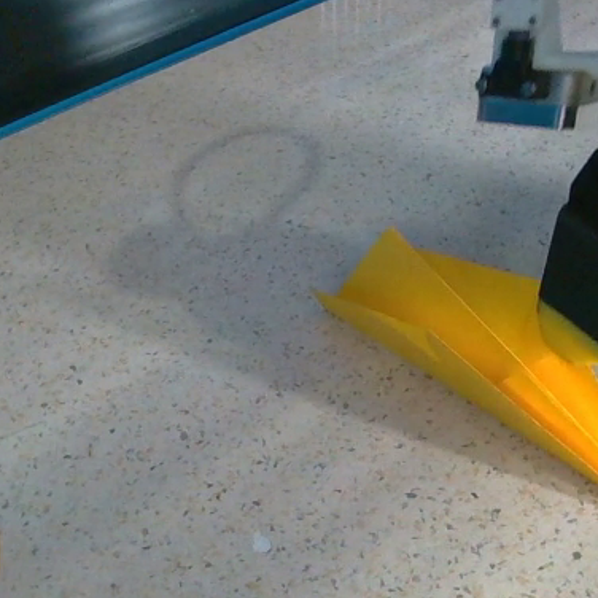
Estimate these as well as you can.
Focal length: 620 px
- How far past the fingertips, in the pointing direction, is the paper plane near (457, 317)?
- Approximately 21.5cm.
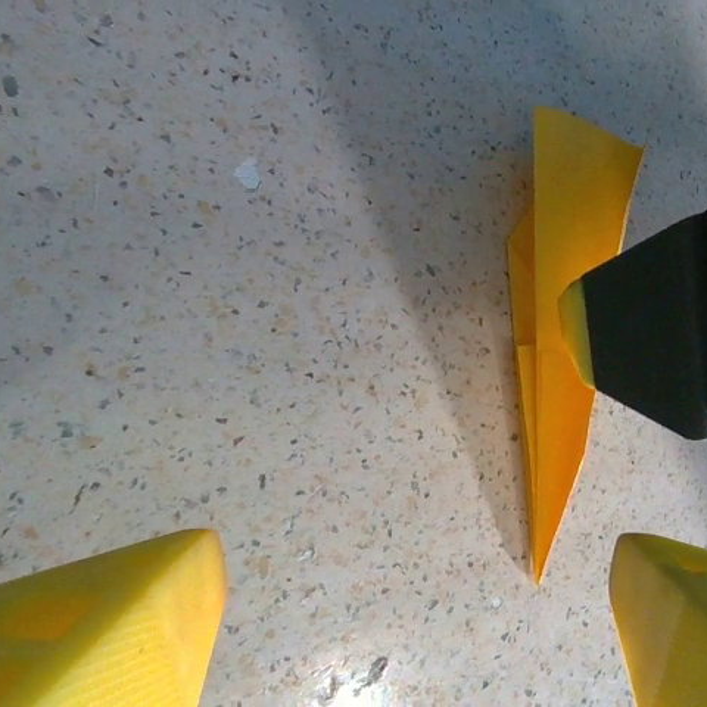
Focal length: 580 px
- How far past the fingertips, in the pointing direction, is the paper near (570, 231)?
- Approximately 16.9cm.
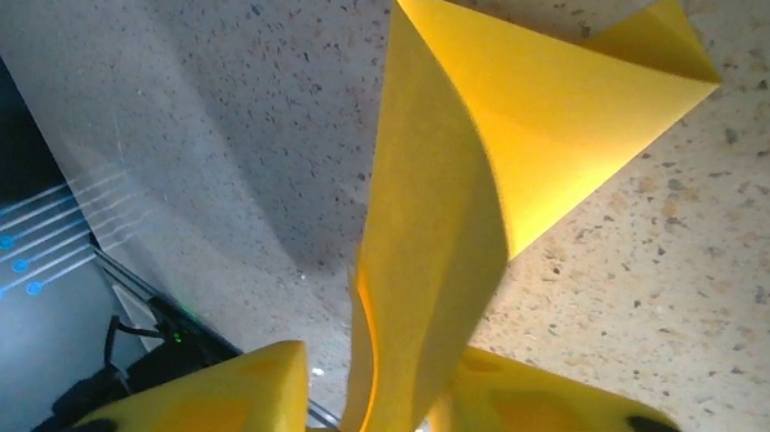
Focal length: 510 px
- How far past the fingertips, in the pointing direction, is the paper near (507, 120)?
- Approximately 4.4cm.
